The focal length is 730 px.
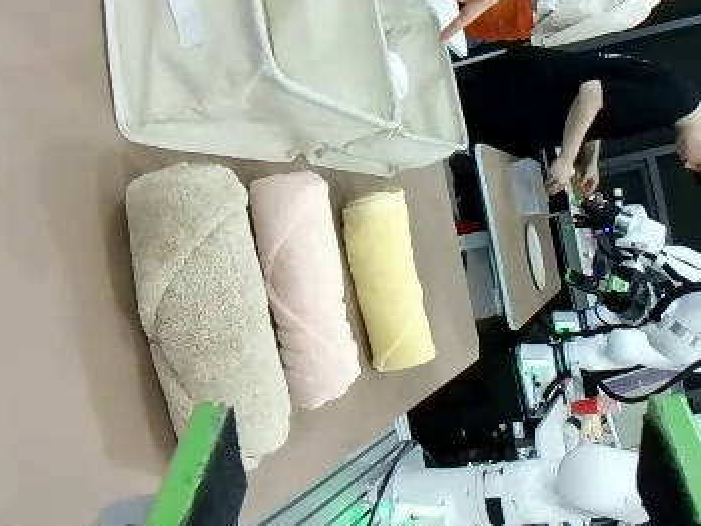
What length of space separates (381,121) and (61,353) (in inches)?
14.63

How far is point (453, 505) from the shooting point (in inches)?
44.02

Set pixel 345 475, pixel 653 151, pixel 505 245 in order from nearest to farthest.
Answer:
pixel 345 475 → pixel 505 245 → pixel 653 151

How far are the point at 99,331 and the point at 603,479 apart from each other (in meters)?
0.800

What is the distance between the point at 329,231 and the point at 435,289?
19.44 inches

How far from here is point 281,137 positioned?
0.663 meters

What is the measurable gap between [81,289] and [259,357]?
0.430 ft

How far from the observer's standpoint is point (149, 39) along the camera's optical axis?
1.691 ft

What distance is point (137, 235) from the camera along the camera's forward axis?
1.605 feet

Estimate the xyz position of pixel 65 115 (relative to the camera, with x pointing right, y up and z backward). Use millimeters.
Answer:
(-200, 99, -474)

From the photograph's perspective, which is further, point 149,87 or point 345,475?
point 345,475

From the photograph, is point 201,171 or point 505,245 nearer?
point 201,171

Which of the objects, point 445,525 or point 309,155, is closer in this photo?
point 309,155

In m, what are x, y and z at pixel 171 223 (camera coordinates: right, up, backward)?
(-0.120, 0.026, -0.476)

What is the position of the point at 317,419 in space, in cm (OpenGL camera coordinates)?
(-3.5, -15.7, -72.3)

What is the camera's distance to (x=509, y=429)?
2033mm

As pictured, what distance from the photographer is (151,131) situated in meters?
0.544

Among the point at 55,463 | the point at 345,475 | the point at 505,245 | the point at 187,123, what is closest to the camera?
the point at 55,463

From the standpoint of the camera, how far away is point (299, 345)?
0.649 meters

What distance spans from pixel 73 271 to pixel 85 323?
35 mm

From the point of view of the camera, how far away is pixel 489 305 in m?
2.279

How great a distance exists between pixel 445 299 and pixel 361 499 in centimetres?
35.3

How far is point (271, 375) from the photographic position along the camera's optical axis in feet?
1.687
